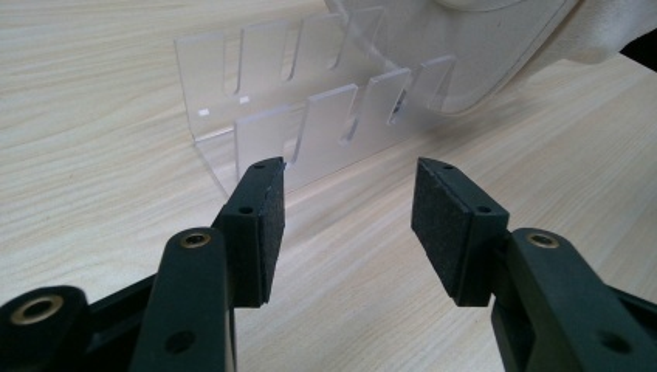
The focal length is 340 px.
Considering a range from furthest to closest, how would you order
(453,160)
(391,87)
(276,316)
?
1. (453,160)
2. (391,87)
3. (276,316)

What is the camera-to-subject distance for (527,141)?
0.28m

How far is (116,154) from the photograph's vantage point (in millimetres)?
197

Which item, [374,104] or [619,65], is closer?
[374,104]

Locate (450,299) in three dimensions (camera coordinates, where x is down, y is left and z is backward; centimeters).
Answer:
(6.0, -6.4, -17.7)

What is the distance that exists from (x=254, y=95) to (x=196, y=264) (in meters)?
0.17

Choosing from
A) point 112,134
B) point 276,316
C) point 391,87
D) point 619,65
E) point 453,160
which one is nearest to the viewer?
point 276,316

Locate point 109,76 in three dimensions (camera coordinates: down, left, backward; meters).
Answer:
(-0.078, 0.156, -0.237)

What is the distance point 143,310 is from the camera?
0.07 meters

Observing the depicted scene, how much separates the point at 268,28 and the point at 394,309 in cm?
16.5

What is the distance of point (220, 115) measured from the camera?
21.0cm

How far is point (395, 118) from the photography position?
21.3cm

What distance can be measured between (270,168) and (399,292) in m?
0.11

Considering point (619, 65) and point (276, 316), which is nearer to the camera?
point (276, 316)

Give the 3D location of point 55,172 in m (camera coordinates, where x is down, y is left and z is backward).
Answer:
(-0.007, 0.150, -0.183)

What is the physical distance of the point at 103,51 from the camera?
0.832ft

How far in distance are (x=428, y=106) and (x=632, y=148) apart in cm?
22.0

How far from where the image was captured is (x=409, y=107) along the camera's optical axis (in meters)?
0.21

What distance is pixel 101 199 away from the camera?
0.18 metres

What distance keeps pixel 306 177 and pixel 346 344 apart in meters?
0.09

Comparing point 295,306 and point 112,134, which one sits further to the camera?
point 112,134

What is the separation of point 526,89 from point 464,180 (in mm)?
301

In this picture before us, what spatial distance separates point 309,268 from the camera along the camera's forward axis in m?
0.17
